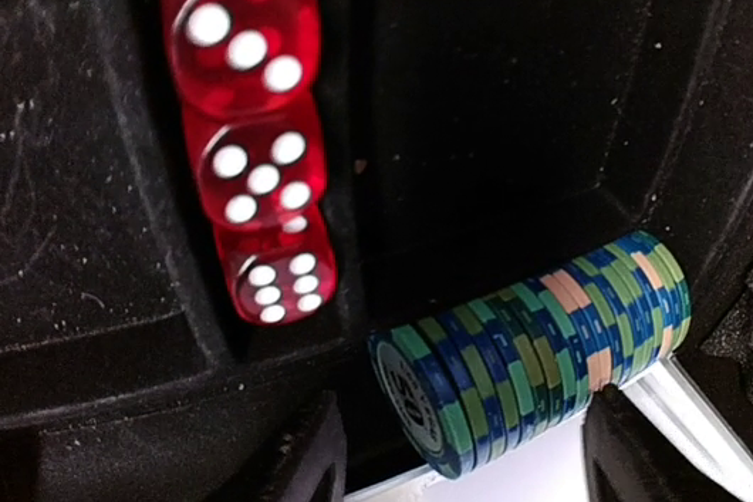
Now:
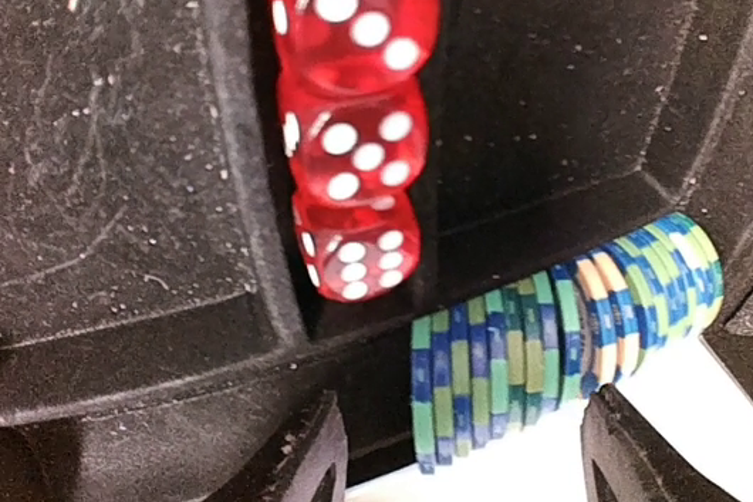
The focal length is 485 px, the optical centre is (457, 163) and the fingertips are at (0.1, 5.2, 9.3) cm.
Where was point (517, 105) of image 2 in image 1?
[450, 123]
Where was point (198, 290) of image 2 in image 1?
[134, 309]
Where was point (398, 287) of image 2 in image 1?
[321, 311]
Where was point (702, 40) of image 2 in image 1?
[657, 48]
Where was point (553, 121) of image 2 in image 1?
[493, 138]
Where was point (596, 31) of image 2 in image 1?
[533, 43]
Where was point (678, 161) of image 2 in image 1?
[637, 177]
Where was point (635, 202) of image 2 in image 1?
[593, 220]
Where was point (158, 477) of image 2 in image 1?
[112, 493]
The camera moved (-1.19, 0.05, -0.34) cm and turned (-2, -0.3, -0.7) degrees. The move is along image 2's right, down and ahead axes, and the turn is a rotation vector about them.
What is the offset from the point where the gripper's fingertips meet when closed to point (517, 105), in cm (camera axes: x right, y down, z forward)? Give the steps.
In image 1: (450, 123)
Lens distortion: small
Corrected for the turn = (450, 123) rotated by (2, 0.3, 0.7) degrees = (453, 106)
Disparity in x = 453 - 517 = -64 px
Pixels from centre = 453 - 457 = -4 px
Depth = (focal length * move right - pixels from centre * move ahead) / disparity = (485 * (-1.19) - (-4) * (-0.34)) / (-64) = (-577.15 - 1.36) / (-64) = -578.51 / (-64) = 9.0 cm
Right of the camera = (x - centre x) * depth / focal length = (517 - 457) * 9.0 / 485 = 1.1 cm
Down from the camera = (y - centre y) * depth / focal length = (105 - 163) * 9.0 / 485 = -1.1 cm
From the fingertips = (right, down, depth) - fingertips = (1.1, -1.1, 9.0) - (0.1, 5.2, 9.3) = (1.0, -6.3, -0.3) cm
If I closed now, would that point be between the fingertips? no
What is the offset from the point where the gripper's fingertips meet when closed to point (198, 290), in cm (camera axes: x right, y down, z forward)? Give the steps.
In image 1: (134, 309)
Lens distortion: too large to triangulate
Estimated depth ~ 7.6 cm
Right of the camera ~ -4.6 cm
Down from the camera ~ 2.3 cm
From the fingertips = (right, down, depth) - fingertips = (-4.6, 2.3, 7.6) - (0.1, 5.2, 9.3) = (-4.7, -2.9, -1.7) cm
If I closed now, would that point be between the fingertips? no
